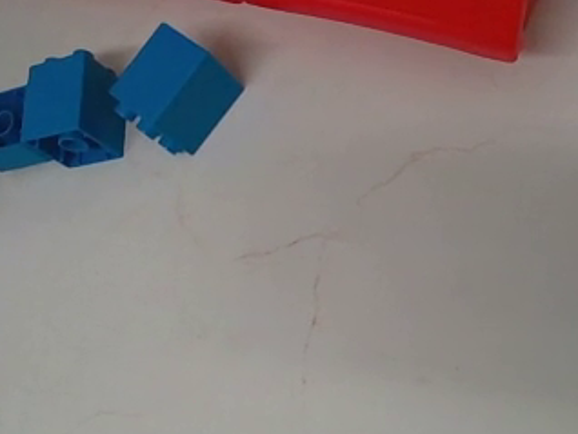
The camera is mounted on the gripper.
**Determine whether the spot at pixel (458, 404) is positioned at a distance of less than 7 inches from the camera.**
No

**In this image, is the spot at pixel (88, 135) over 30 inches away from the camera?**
No

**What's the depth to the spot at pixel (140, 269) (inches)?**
The spot at pixel (140, 269) sits about 13 inches away.

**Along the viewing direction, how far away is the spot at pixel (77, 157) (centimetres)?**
35 centimetres or so.

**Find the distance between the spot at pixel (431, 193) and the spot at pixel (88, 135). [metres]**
Roughly 0.15 metres.

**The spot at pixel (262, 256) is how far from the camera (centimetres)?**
Roughly 30 centimetres.

